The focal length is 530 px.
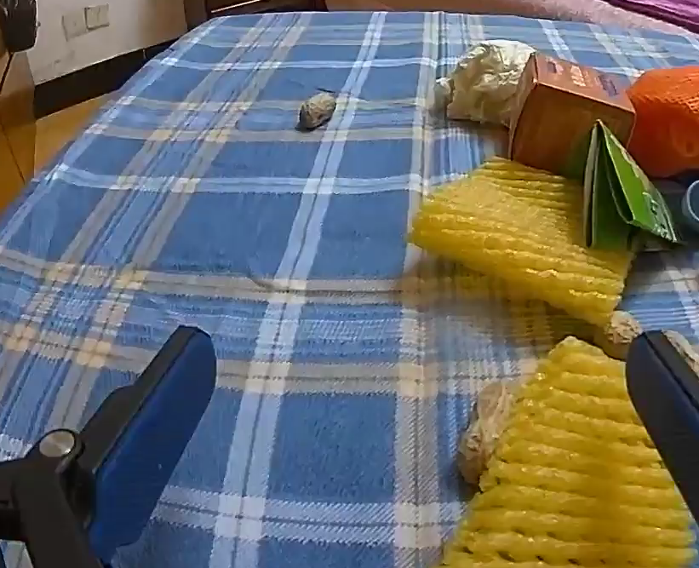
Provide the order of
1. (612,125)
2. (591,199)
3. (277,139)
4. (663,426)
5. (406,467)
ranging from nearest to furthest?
(663,426) < (406,467) < (591,199) < (612,125) < (277,139)

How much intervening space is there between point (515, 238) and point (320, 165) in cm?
11.7

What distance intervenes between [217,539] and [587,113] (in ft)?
0.68

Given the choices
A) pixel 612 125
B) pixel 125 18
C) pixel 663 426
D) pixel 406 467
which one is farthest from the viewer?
pixel 125 18

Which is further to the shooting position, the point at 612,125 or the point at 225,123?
the point at 225,123

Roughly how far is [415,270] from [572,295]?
6.2 centimetres

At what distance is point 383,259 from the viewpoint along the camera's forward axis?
0.20 meters

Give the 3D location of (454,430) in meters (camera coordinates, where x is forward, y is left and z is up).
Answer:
(0.146, -0.029, -0.043)

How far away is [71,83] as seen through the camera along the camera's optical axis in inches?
64.93

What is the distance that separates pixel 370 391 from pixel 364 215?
8.7 cm

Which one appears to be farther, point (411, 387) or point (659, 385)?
point (411, 387)

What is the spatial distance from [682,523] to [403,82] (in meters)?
0.29

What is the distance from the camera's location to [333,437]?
0.15m

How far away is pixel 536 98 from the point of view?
0.20m

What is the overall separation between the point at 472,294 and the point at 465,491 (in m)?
0.07

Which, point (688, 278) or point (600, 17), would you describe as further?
point (600, 17)

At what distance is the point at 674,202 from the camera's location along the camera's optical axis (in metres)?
0.20

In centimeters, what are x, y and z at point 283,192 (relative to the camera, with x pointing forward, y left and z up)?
(23.7, 3.0, 4.1)

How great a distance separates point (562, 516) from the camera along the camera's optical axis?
10.2 centimetres

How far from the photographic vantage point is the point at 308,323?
0.18 meters

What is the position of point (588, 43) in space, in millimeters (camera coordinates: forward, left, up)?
(367, -197, 196)

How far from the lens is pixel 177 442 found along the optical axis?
0.327 feet

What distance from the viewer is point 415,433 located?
14.7 cm
